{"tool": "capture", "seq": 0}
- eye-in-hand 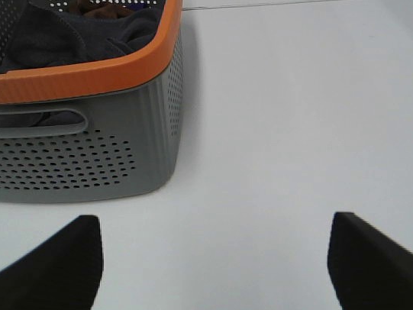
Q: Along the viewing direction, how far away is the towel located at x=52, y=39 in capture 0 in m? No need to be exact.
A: 0.44 m.
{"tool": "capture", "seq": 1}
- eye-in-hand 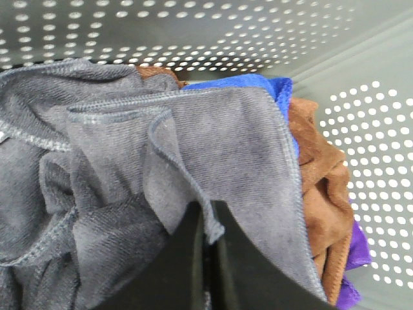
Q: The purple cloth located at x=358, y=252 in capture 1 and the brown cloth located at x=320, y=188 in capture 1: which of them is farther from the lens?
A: The purple cloth.
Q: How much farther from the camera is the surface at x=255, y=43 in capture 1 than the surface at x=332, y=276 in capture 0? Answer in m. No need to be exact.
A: 0.10 m.
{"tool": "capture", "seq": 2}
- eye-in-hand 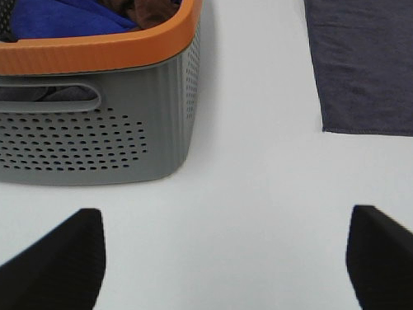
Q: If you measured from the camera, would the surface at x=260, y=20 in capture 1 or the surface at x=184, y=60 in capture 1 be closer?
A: The surface at x=260, y=20 in capture 1.
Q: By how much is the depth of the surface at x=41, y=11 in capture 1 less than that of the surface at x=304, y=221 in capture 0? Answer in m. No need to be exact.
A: 0.28 m.
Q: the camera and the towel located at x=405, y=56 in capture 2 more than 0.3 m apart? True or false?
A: True.
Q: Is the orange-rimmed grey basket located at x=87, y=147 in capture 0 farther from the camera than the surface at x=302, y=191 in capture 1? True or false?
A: True.
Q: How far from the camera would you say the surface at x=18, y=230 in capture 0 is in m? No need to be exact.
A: 0.41 m.
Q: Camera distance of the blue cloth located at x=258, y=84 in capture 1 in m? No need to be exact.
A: 0.23 m.
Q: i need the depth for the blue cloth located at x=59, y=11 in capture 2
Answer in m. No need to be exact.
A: 0.51 m.
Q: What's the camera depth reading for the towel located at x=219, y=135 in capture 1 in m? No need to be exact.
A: 0.21 m.
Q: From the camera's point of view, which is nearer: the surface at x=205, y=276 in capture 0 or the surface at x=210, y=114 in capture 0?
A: The surface at x=205, y=276 in capture 0.
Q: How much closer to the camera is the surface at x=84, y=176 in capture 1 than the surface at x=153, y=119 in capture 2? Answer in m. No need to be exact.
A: 0.18 m.
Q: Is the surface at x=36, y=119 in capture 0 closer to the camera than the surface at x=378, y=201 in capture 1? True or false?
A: False.
